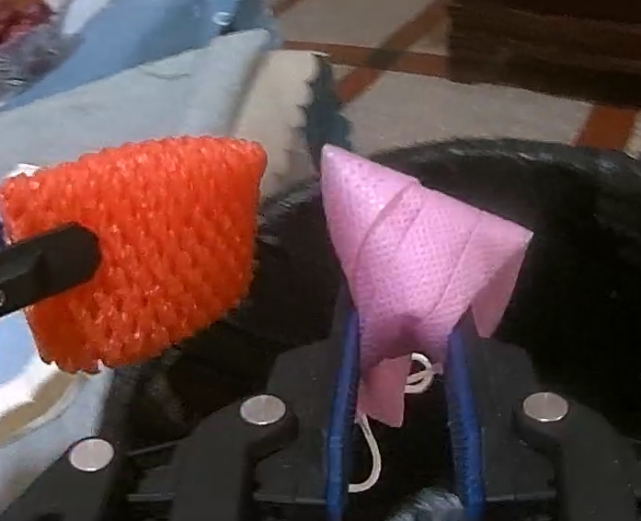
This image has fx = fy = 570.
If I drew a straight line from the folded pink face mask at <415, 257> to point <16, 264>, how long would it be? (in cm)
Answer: The Euclidean distance from the folded pink face mask at <415, 257> to point <16, 264> measures 10.7 cm.
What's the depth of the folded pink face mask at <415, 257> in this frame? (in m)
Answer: The folded pink face mask at <415, 257> has a depth from the camera of 0.104 m.
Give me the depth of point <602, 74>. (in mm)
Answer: The distance from the camera to point <602, 74> is 1229 mm.
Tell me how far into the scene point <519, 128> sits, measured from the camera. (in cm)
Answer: From the viewpoint of this photo, point <519, 128> is 117.8 cm away.
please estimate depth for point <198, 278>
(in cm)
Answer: The z-distance from the camera to point <198, 278> is 19.3 cm.
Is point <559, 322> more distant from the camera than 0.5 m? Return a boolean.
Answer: False
